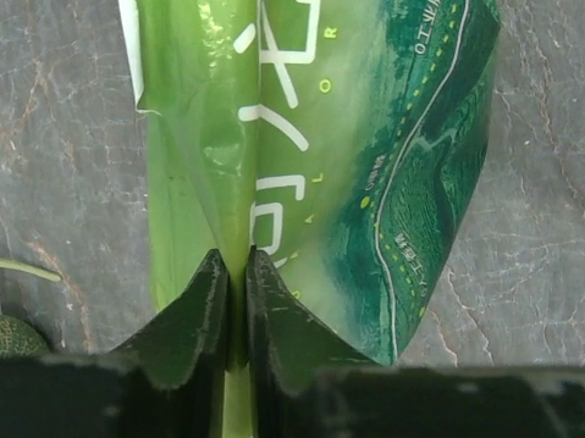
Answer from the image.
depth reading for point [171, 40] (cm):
11.6
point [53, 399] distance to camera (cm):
3.1
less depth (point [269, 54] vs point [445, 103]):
point [269, 54]
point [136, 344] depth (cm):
8.2
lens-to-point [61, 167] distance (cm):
42.4
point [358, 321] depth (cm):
19.4
